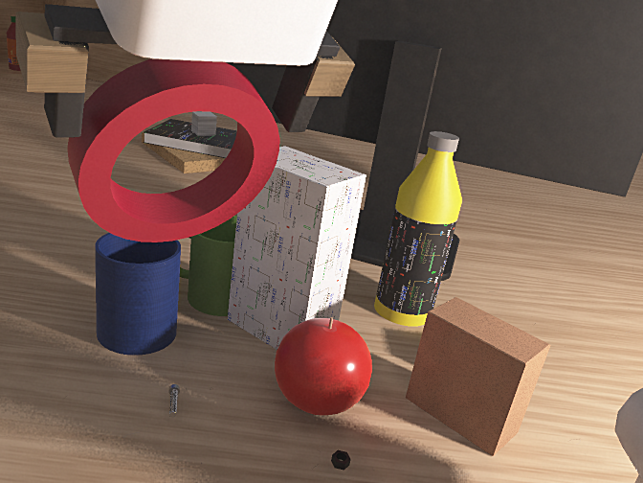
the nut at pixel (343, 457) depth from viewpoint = 46.7 cm.
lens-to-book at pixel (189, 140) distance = 106.2 cm.
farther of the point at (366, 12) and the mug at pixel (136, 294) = The point at (366, 12).
